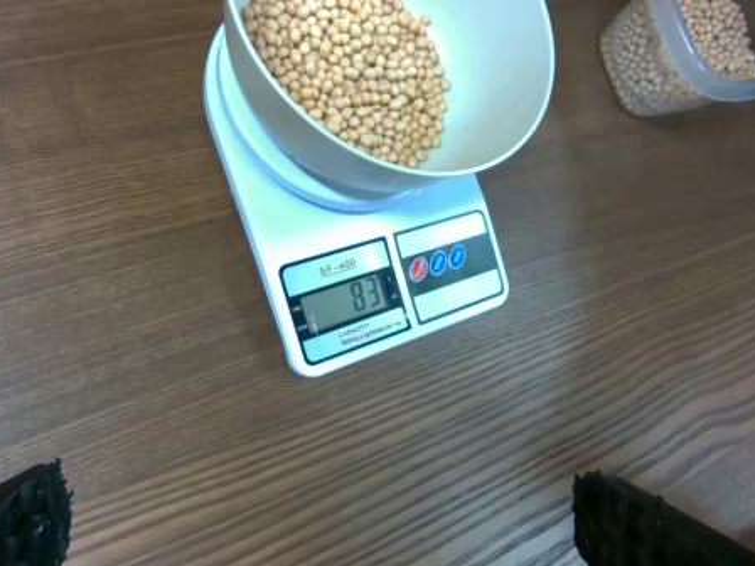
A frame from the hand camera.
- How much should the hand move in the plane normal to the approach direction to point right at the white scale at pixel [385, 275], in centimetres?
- right 2.8 centimetres, then down 4.9 centimetres
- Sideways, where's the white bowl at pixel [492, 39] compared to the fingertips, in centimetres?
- right 8.7 centimetres
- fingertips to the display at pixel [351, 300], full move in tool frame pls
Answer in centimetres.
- right 0.9 centimetres, then down 5.8 centimetres, then forward 20.0 centimetres
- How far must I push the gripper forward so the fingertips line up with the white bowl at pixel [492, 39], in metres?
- 0.264 metres
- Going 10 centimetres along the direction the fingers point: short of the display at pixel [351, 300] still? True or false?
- true
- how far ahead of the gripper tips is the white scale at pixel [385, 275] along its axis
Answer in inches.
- 8.5 inches
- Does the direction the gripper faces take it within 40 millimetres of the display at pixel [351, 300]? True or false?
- false
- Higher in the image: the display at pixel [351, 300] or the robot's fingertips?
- the display at pixel [351, 300]
